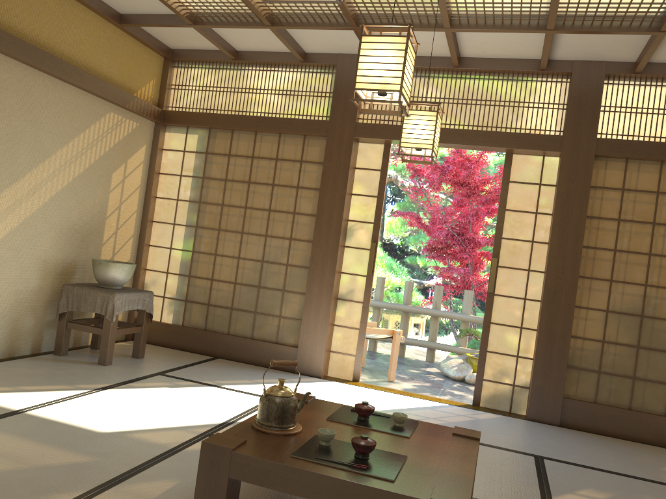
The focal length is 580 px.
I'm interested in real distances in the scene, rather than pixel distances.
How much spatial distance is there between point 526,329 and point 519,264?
556 millimetres

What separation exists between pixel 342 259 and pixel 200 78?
7.78 ft

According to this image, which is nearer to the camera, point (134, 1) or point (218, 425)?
point (218, 425)

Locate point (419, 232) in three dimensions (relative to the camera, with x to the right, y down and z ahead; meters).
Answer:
(1.70, -0.34, 11.31)

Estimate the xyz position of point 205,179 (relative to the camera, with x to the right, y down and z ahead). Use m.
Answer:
(-1.28, -0.71, 5.79)

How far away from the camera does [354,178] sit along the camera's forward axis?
5463 millimetres

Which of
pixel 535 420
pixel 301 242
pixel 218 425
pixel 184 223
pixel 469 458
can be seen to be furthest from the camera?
pixel 184 223

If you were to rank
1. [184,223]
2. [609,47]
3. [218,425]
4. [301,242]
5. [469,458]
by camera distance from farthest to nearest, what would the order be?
[184,223] > [301,242] > [609,47] > [218,425] > [469,458]

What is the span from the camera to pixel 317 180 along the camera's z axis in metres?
5.45

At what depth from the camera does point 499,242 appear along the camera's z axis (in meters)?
5.05

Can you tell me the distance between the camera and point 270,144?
221 inches

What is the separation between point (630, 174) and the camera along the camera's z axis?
4687 mm

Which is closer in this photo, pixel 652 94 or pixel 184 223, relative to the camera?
pixel 652 94

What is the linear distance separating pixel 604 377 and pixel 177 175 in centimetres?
436

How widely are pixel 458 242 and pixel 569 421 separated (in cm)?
365

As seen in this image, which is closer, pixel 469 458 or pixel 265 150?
pixel 469 458

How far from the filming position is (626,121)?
15.5 feet

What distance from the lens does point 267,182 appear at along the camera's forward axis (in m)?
5.60

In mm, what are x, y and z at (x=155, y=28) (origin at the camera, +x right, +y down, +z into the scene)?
(-1644, -2054, 5349)

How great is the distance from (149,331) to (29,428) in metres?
2.81

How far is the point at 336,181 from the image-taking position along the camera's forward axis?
530cm

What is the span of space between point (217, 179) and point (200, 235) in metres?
0.59

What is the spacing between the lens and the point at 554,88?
4.89 meters
